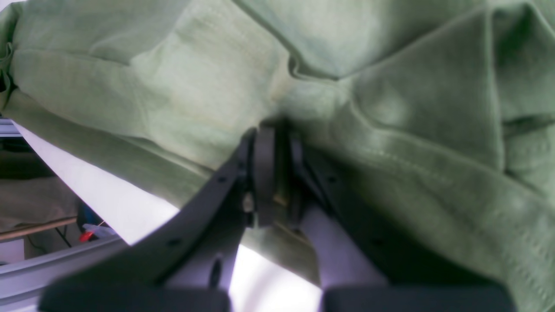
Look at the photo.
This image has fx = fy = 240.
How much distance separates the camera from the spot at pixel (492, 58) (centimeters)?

7.9 centimeters

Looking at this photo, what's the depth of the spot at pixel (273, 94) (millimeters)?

112 millimeters

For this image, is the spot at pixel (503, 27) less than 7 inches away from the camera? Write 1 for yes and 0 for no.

1

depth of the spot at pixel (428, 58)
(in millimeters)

84 millimeters

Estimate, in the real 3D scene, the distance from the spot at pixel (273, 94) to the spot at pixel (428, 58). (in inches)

2.5 inches

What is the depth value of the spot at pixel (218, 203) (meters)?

0.070 meters

